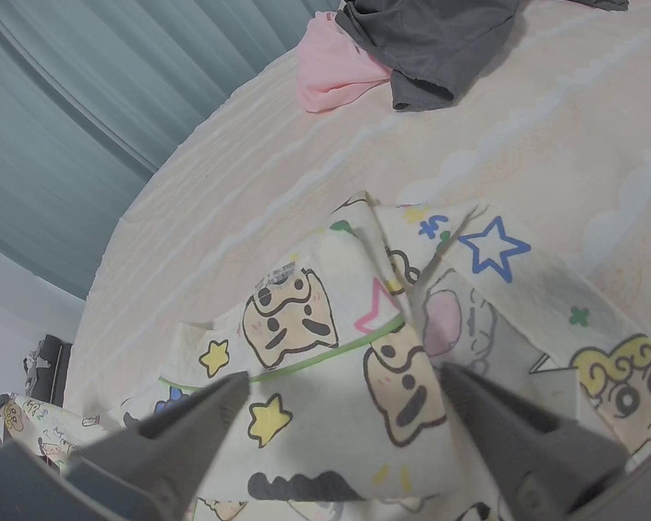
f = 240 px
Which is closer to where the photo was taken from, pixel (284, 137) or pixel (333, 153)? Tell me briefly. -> Pixel (333, 153), by the look of it.
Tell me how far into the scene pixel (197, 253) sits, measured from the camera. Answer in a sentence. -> I'd estimate 23.0 cm.
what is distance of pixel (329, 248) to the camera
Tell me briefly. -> Depth: 9.4 cm.
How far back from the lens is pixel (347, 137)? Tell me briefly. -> About 18.0 cm from the camera.
